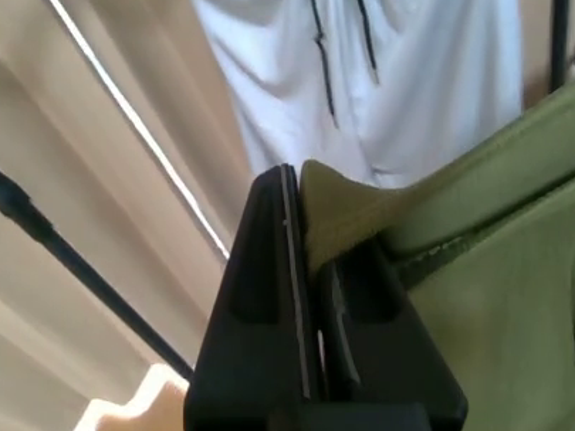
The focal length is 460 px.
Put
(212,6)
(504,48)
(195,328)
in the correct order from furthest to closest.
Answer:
(195,328), (212,6), (504,48)

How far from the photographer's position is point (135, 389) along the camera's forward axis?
124.1cm

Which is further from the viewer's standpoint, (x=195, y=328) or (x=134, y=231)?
(x=195, y=328)

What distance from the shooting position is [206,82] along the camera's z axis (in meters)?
0.822

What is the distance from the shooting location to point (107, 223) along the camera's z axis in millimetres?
889

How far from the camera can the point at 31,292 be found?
906 mm

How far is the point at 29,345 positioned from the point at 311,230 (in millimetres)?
1079

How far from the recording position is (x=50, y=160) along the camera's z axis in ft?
2.516

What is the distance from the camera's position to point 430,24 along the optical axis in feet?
1.338

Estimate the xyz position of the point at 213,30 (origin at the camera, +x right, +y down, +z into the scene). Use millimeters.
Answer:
(-92, -226, 555)

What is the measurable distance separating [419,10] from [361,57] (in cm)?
8.4

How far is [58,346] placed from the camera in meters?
1.018

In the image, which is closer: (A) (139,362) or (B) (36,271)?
(B) (36,271)

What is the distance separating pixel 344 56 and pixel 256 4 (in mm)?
120

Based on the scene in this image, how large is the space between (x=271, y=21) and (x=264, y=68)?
0.211ft

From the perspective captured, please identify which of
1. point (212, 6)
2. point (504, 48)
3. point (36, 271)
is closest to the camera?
point (504, 48)

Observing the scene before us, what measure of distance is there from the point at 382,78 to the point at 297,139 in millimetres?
174

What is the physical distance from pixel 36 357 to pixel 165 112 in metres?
0.651

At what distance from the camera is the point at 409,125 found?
0.528 metres

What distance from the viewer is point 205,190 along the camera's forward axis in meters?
0.909

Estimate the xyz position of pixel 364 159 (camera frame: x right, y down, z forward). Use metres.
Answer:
(0.096, -0.072, 0.603)

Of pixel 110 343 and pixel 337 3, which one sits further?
pixel 110 343

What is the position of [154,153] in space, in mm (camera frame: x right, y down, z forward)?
(-239, -109, 808)
